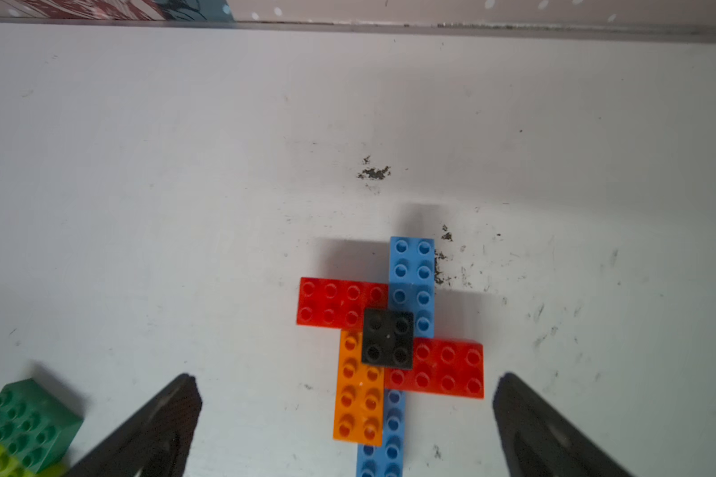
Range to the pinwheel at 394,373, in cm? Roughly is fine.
Estimated at 20 cm.
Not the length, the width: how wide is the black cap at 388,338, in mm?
My estimate is 31 mm.
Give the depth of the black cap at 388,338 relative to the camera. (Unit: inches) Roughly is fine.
That's 7 in.
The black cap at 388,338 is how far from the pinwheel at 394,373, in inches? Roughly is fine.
roughly 1 in
